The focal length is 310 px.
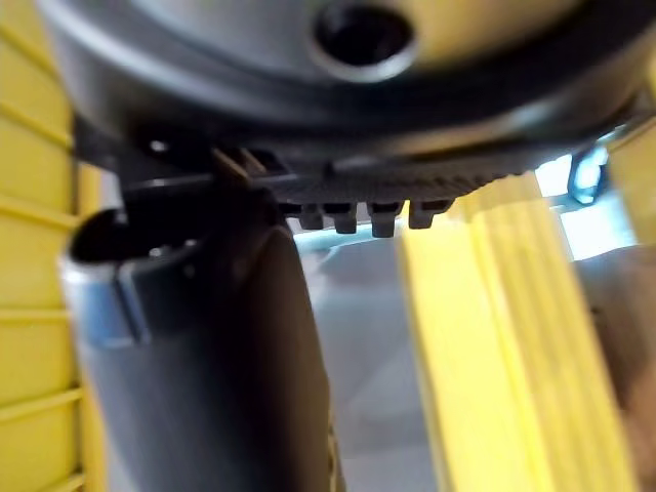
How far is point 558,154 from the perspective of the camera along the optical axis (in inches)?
2.45

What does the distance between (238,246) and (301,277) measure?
2.2 centimetres

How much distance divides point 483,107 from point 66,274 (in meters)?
0.07

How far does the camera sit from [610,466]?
0.09 m

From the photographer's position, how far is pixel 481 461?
0.449ft

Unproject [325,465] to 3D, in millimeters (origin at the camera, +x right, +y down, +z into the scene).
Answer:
(-2, 54, 78)

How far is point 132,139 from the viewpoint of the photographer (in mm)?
54

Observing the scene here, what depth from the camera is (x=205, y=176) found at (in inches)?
2.17

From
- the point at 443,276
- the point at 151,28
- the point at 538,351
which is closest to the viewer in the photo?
the point at 151,28

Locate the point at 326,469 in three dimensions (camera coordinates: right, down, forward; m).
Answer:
(-0.002, 0.056, 0.079)

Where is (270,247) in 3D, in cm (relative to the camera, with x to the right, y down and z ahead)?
(-1.3, -0.1, 6.1)

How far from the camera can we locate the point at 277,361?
0.06 meters

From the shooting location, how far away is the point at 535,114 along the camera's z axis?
5.2cm

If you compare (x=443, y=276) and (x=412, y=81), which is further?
(x=443, y=276)

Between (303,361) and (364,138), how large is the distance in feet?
0.16

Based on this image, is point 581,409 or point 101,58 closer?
point 101,58

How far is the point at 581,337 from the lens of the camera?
0.325 ft

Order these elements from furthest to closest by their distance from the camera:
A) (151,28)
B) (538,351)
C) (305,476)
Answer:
(538,351), (305,476), (151,28)

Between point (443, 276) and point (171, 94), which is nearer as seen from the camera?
point (171, 94)

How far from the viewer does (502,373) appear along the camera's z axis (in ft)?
0.36

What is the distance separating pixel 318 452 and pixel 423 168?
0.07m

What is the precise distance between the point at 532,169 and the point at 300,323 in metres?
0.06

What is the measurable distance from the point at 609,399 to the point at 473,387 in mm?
48
